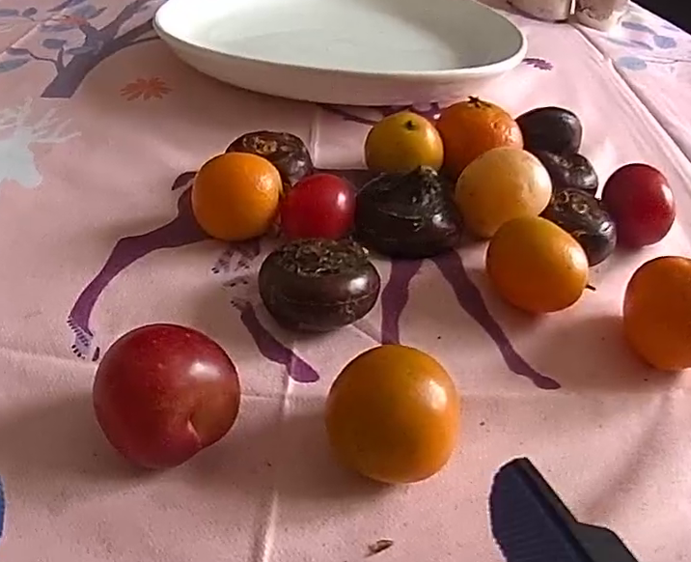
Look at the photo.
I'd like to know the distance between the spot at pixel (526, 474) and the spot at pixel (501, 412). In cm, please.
8.6
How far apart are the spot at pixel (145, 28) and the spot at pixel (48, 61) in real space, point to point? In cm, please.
8.8
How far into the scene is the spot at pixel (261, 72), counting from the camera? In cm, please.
30.0
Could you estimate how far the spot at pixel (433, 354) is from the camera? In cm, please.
20.7
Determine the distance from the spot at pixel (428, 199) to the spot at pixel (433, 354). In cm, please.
6.5
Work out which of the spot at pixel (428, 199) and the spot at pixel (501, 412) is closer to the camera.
spot at pixel (501, 412)
